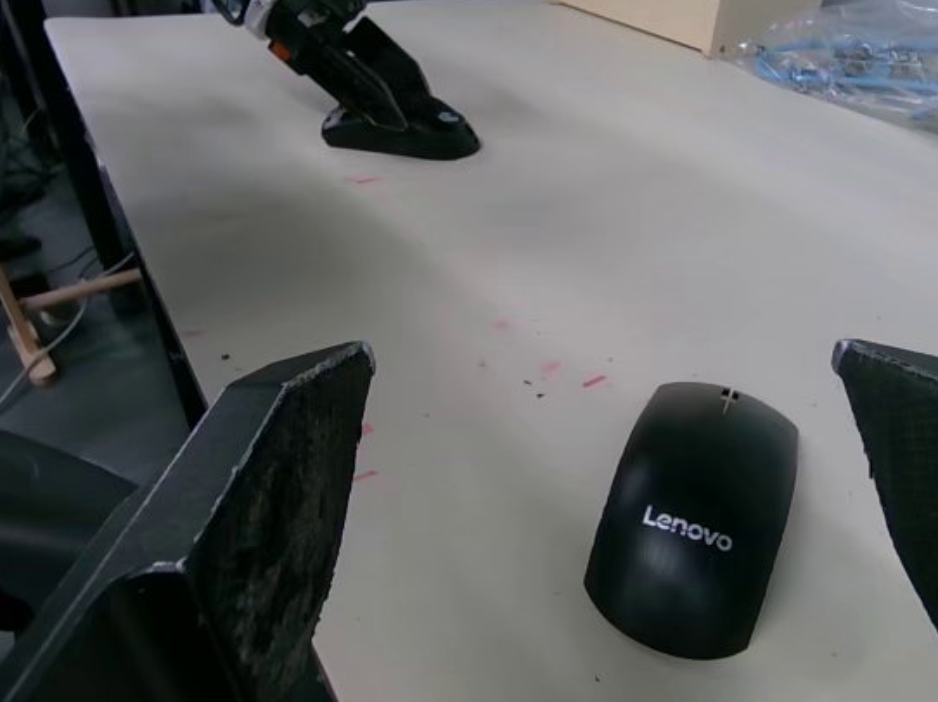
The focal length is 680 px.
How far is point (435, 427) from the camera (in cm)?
24.6
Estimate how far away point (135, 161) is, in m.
0.415
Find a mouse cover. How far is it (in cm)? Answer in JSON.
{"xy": [694, 516], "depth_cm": 19.1}
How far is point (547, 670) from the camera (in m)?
0.176
